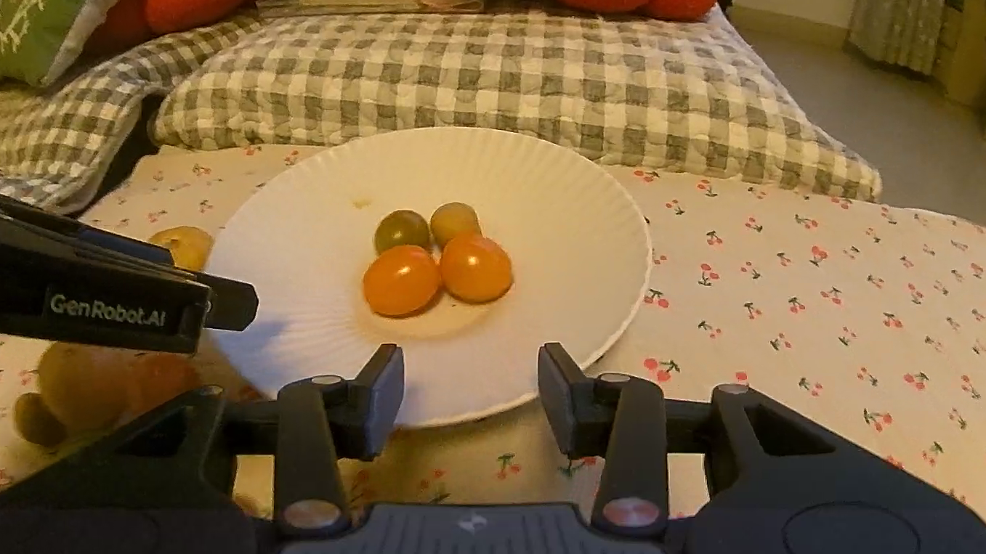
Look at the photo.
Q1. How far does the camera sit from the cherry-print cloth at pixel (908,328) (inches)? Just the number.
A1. 9.4

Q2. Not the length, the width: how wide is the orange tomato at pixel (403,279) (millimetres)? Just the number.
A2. 37

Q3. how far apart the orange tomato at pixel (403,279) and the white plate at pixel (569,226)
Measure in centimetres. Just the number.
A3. 9.2

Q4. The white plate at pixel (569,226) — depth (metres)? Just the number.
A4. 0.278

